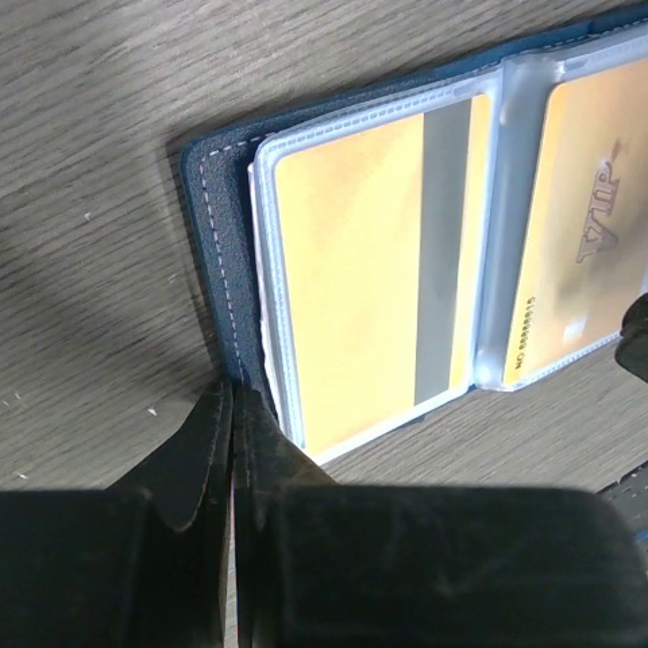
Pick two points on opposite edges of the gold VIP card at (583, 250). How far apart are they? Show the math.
Physical size ≈ 8.6 cm
Edge pixels: (551, 365), (637, 61)
Size in the image = sqrt((637 - 551)^2 + (365 - 61)^2) = 316 px
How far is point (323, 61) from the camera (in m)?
0.12
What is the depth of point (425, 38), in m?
0.12
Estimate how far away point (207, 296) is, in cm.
13.6
